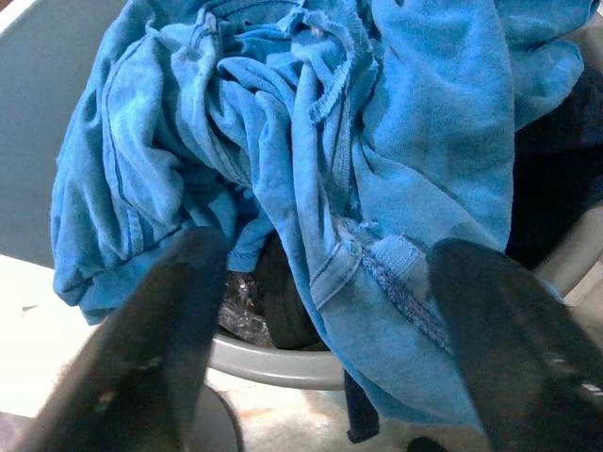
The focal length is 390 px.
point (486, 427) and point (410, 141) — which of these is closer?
point (486, 427)

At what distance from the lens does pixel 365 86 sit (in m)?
0.144

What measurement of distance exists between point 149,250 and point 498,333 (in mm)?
157

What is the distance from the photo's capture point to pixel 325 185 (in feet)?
0.447

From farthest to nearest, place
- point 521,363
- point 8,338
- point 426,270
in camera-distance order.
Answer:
point 8,338 → point 426,270 → point 521,363

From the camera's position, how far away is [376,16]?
146 millimetres

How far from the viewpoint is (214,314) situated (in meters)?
0.084

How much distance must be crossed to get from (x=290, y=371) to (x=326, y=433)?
577 millimetres

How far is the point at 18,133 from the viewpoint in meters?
0.275

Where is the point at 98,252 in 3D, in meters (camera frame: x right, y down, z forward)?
(-0.102, 0.012, 0.188)

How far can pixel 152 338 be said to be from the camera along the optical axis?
0.204 ft

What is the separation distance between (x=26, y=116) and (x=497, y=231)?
0.315 metres

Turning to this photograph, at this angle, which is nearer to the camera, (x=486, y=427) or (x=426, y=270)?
(x=486, y=427)

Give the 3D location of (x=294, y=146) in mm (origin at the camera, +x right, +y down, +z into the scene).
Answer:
(-4, -29, 139)

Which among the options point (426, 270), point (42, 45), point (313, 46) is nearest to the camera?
point (426, 270)

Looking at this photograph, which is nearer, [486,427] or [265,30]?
[486,427]

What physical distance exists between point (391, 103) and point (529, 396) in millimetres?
107

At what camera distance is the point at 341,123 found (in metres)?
0.139

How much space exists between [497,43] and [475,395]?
0.116 m

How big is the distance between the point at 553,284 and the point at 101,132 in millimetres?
210

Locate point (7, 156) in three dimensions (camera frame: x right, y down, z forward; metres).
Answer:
(-0.215, -0.052, 0.274)

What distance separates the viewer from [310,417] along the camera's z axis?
2.222 ft

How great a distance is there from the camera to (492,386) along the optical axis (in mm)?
71
